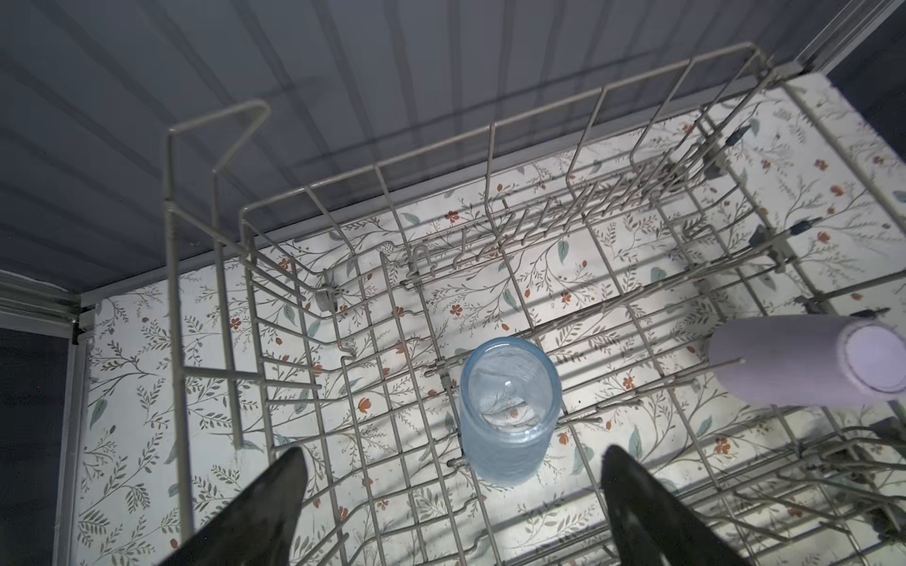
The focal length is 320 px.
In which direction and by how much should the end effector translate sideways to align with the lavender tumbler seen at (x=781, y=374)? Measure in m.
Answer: right by 0.267 m
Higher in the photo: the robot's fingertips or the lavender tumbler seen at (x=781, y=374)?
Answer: the lavender tumbler seen at (x=781, y=374)
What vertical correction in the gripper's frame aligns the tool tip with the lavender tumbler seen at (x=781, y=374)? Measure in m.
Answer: down by 0.090 m
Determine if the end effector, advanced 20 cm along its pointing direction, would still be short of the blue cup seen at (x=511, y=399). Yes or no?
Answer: no
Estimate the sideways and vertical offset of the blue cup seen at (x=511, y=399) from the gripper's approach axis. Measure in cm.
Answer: right by 3.7 cm, then down by 6.4 cm
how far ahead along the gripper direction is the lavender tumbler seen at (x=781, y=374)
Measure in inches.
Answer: approx. 5.3 in
